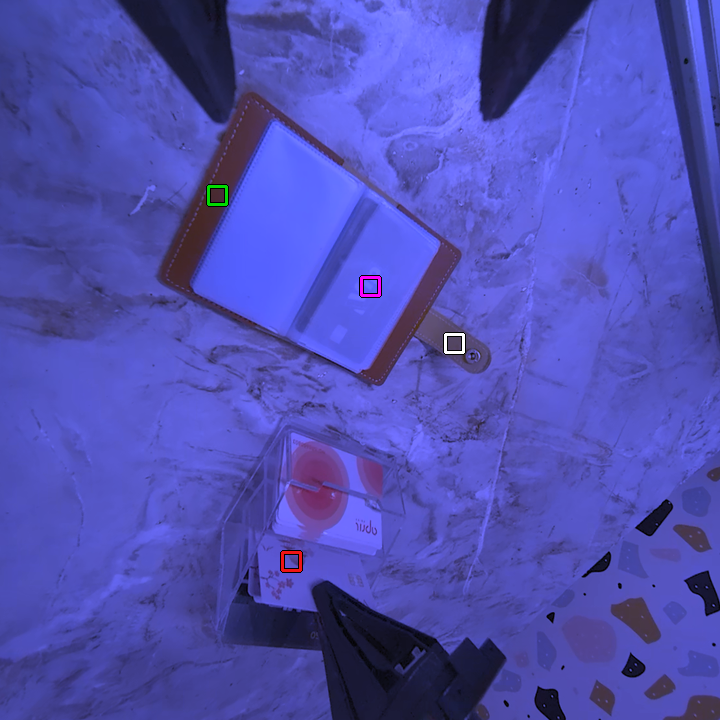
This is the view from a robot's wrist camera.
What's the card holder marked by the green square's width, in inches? 3.9 inches
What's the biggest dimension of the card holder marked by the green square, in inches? 6.2 inches
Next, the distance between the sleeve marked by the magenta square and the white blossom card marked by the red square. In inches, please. 6.9 inches
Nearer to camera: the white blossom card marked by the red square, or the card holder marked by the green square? The card holder
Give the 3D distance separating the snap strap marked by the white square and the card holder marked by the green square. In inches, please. 6.9 inches
